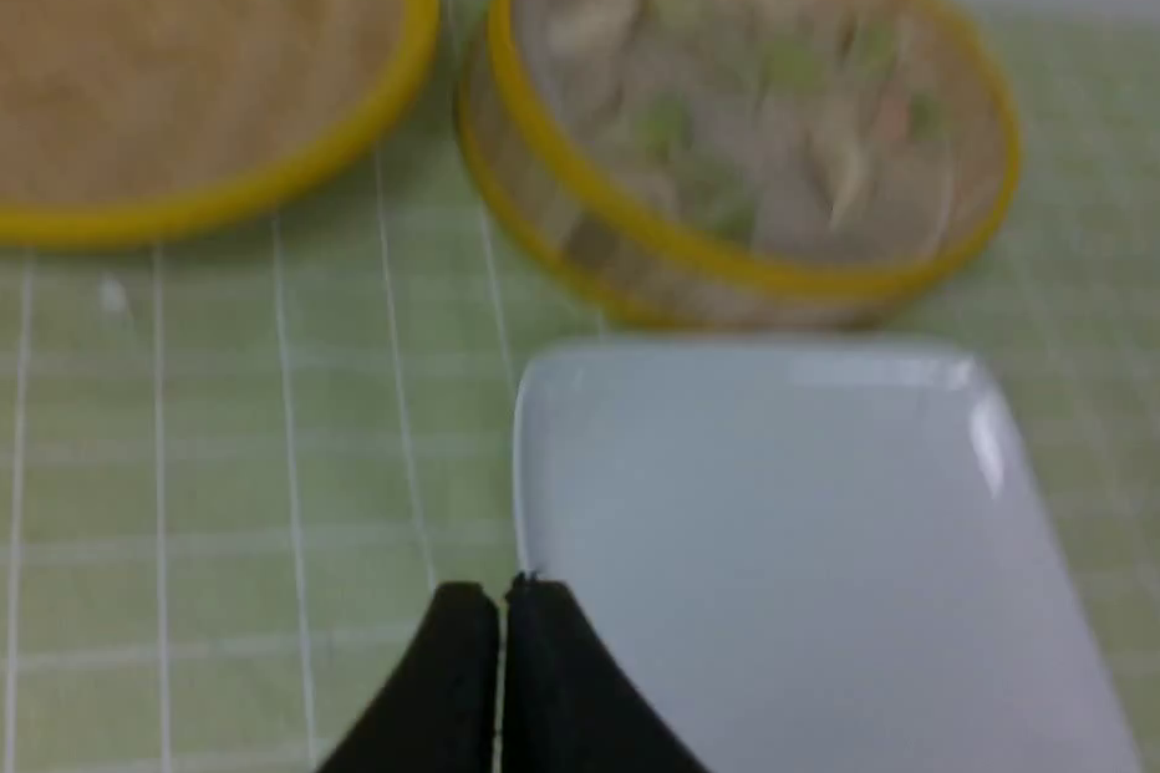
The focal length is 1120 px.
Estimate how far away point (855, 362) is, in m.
0.502
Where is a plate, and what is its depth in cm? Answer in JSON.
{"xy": [799, 568], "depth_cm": 45.8}
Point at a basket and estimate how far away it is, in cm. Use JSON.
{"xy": [736, 276], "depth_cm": 45.4}
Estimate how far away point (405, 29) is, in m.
0.442
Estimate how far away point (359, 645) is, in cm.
40.2
